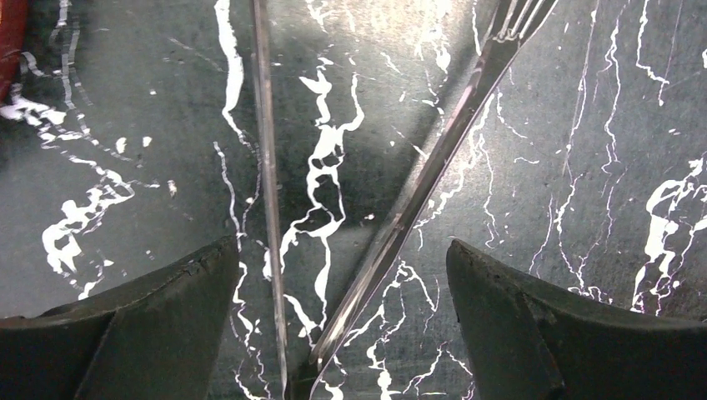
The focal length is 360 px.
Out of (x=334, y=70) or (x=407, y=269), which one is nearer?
(x=334, y=70)

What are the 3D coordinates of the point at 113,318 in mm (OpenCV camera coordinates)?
(-46, 23, 70)

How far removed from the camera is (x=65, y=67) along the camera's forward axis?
0.15 metres

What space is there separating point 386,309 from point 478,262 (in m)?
0.11

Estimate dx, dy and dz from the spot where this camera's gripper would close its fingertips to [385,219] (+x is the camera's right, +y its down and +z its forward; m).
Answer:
(0.022, -0.009, 0.038)

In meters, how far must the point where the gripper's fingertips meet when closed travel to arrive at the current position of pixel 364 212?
0.04

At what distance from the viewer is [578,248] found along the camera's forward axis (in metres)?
0.20

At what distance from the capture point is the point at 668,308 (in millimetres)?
227

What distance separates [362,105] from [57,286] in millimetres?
184

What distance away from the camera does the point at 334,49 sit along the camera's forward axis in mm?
155

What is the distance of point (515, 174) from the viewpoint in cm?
18.4

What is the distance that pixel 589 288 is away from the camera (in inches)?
8.53

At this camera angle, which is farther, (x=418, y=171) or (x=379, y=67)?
(x=418, y=171)

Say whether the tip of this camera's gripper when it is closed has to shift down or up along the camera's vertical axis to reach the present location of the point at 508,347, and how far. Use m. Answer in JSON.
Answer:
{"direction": "down", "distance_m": 0.020}

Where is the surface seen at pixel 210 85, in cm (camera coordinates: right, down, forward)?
(-5.9, -5.1, 15.6)

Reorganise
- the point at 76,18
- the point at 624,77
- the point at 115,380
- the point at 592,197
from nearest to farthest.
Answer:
the point at 115,380
the point at 76,18
the point at 624,77
the point at 592,197

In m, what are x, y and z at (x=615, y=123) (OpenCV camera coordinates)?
(0.134, -0.040, 0.177)

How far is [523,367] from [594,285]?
16.9 cm

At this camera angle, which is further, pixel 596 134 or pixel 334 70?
pixel 596 134

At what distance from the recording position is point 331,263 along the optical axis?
195 mm

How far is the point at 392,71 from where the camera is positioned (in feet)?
0.53

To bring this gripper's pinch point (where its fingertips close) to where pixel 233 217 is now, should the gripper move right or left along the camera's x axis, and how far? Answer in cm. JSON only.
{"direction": "left", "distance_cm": 5.5}

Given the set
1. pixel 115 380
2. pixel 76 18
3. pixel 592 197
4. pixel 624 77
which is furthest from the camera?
pixel 592 197

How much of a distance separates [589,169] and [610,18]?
71 mm

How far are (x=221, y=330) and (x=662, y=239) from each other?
24.3cm

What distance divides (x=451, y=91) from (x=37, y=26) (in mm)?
175

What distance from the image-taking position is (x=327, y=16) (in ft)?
0.49
